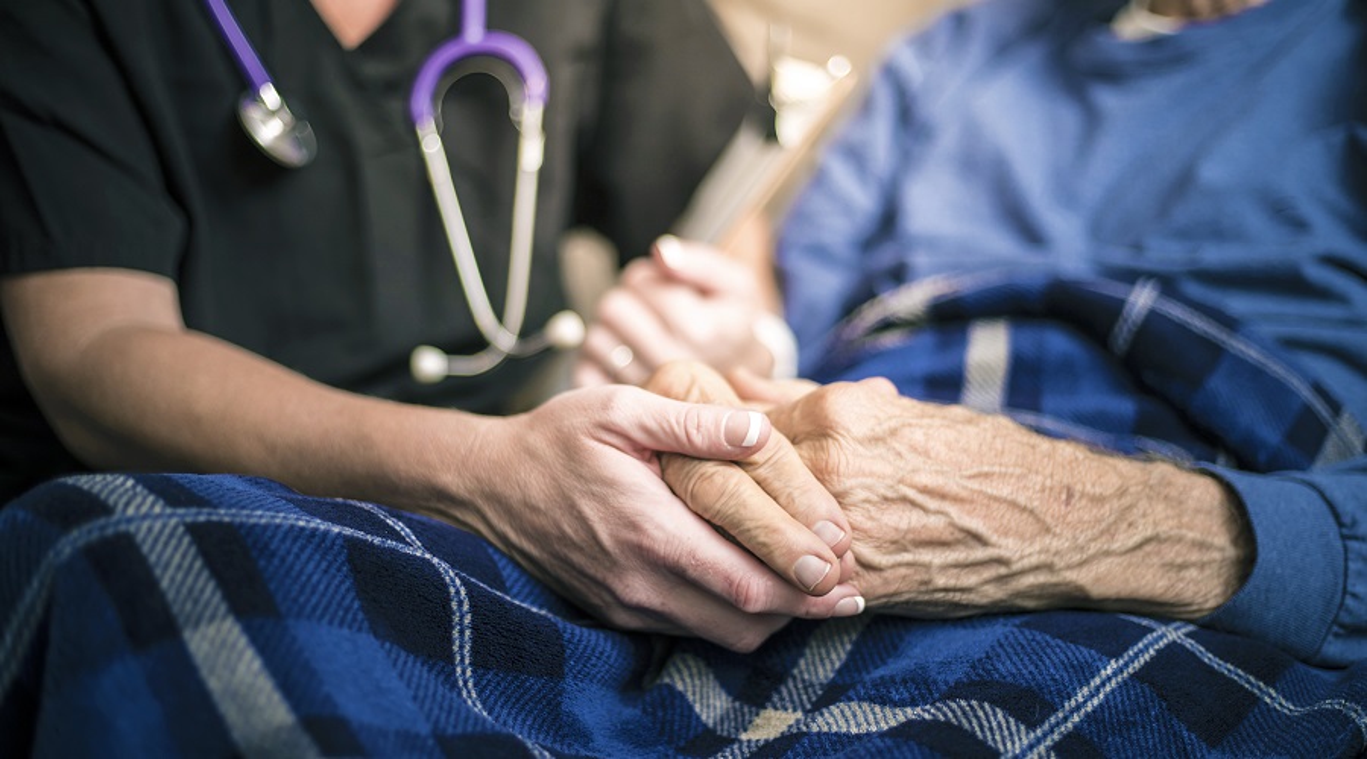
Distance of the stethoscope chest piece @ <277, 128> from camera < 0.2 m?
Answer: no
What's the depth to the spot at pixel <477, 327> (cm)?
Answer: around 63.3 cm
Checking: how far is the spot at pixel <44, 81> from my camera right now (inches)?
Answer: around 19.0 in
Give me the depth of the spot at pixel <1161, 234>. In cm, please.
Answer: around 59.9 cm
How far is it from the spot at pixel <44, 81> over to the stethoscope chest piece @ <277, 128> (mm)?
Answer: around 95 mm
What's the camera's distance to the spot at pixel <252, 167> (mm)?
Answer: around 556 mm
